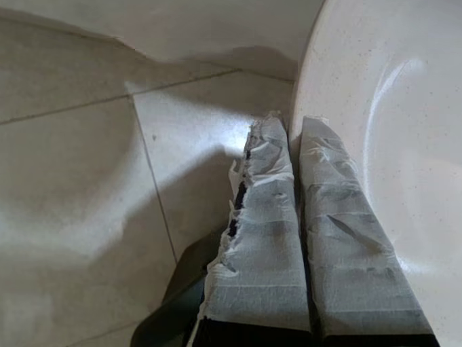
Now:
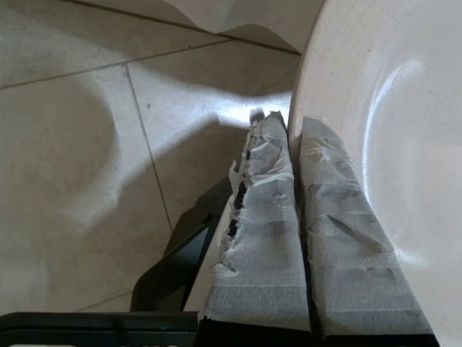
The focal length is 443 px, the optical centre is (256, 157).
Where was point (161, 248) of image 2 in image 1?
[166, 280]
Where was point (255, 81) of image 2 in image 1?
[261, 110]
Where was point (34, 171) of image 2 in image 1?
[40, 203]
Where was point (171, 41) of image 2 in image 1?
[177, 72]
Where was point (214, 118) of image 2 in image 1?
[219, 149]
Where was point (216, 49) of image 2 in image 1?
[223, 80]
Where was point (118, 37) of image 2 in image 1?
[124, 70]
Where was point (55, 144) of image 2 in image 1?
[60, 176]
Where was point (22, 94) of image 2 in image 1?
[29, 127]
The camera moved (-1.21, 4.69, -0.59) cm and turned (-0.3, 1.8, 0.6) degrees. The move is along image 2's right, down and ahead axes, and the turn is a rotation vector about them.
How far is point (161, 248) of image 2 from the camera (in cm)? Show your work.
In image 1: (166, 280)
Lens distortion: small
With the camera's turn undone = (166, 280) rotated by (0.3, -1.8, -0.6) degrees = (153, 279)
Shift in y = 279 - 248 = 31 px
Pixels from centre = 279 - 157 = 122 px
Depth = (focal length * move down - pixels from centre * move ahead) / shift = (443 * 4.69 - 122 * (-0.59)) / 31 = (2077.67 - (-71.98)) / 31 = 2149.65 / 31 = 69.3 cm
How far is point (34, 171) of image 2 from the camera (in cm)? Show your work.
In image 1: (40, 203)
Lens distortion: small
With the camera's turn undone = (40, 203) rotated by (0.3, -1.8, -0.6) degrees = (23, 204)
Shift in y = 204 - 171 = 33 px
Pixels from centre = 204 - 157 = 47 px
Depth = (focal length * move down - pixels from centre * move ahead) / shift = (443 * 4.69 - 47 * (-0.59)) / 33 = (2077.67 - (-27.73)) / 33 = 2105.4 / 33 = 63.8 cm
